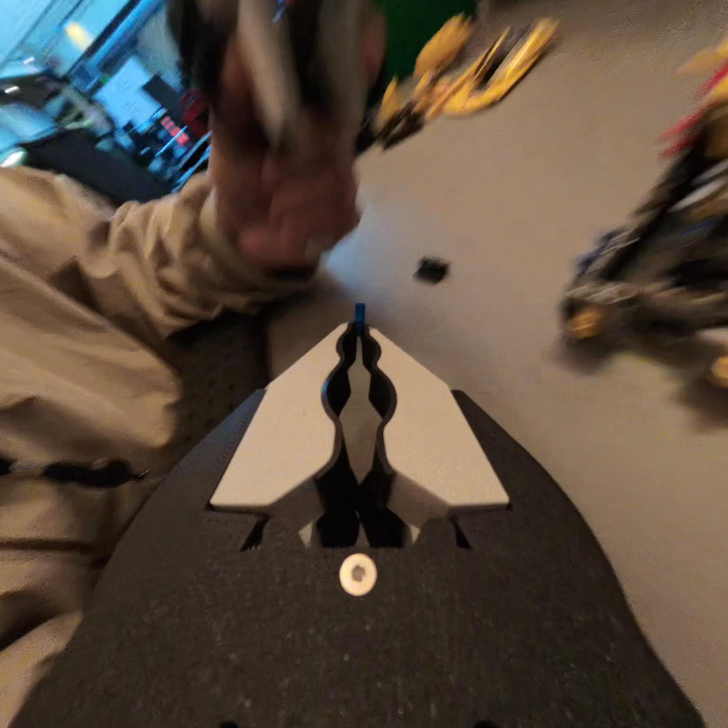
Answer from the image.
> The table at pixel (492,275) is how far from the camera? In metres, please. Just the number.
0.200
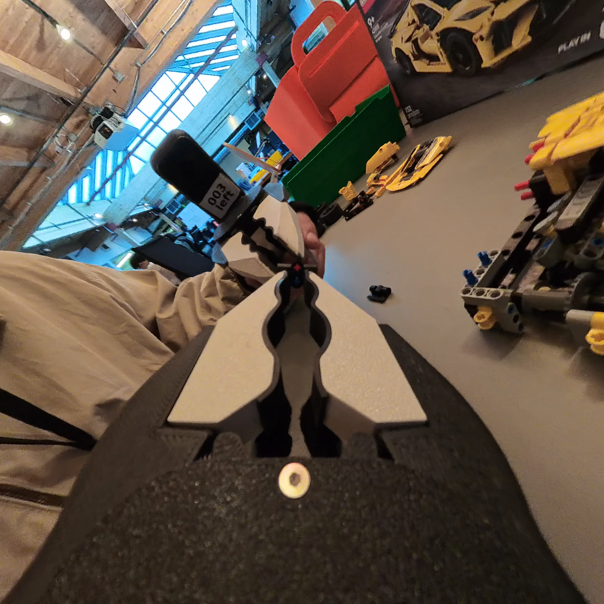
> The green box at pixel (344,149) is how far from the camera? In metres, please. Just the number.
0.561
